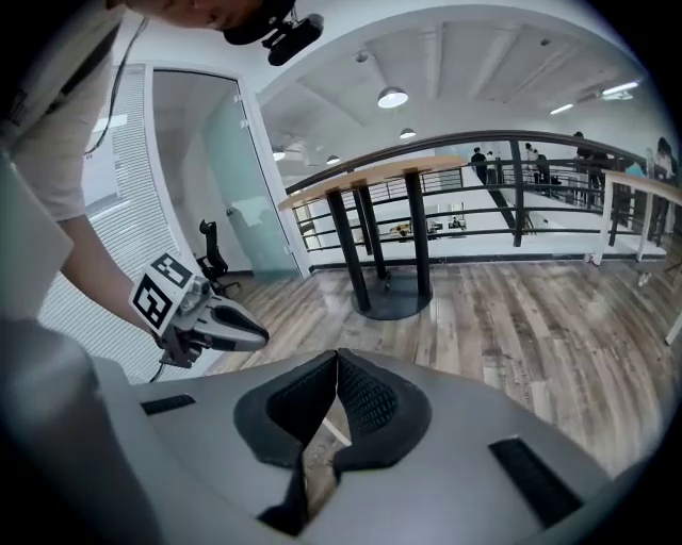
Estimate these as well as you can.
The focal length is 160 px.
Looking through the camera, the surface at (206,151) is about 1.5 meters away.
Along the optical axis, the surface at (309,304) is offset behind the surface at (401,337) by 0.5 meters.
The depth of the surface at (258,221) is 1.7 meters.
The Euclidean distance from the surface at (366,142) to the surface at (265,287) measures 5.8 meters.
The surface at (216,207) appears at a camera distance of 1.9 meters.
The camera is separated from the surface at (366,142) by 4.7 meters.
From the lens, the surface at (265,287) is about 1.8 meters away.
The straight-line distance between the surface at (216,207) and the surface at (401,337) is 2.7 meters.
